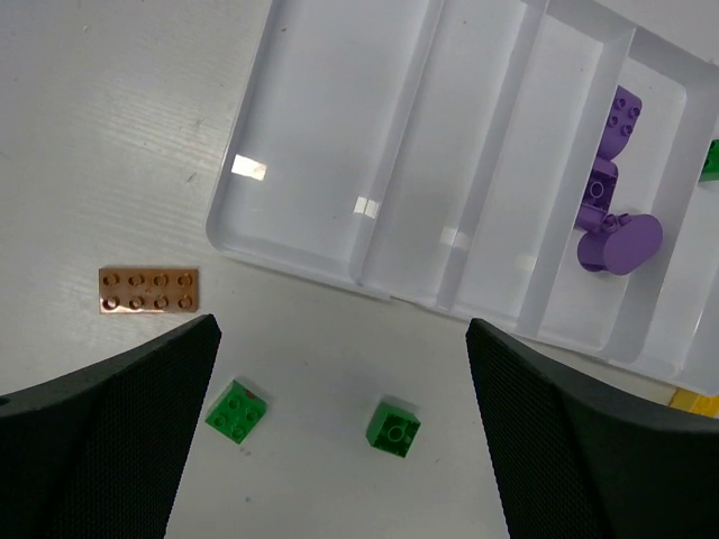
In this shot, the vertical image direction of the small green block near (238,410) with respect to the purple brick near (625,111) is down.
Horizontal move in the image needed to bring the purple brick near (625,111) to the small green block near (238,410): left.
